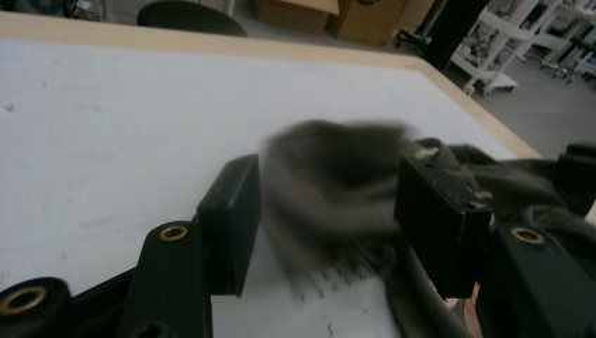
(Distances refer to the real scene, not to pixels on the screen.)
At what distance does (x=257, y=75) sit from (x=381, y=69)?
218 millimetres

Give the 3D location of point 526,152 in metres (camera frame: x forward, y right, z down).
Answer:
(0.459, 0.345, -0.026)

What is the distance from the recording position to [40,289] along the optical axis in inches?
2.14

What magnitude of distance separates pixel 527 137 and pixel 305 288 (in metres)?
2.63

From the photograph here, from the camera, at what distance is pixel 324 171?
25.9cm

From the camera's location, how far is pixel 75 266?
15.2 cm

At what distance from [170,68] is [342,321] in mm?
267

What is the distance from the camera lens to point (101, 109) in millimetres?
231

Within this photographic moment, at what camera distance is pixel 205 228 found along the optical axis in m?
0.07

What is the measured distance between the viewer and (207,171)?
8.74 inches

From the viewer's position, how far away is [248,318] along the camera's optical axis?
161mm

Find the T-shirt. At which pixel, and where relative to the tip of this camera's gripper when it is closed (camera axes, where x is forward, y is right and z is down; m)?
[331, 183], offset (0.138, 0.017, 0.004)

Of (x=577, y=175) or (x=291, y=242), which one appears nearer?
(x=291, y=242)

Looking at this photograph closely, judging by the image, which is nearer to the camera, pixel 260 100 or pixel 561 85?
pixel 260 100

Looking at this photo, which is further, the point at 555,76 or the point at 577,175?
the point at 555,76

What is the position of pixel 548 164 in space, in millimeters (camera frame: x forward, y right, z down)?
(323, 267, -6)

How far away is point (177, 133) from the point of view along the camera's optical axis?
0.783 feet

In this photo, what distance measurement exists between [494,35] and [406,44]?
731 mm
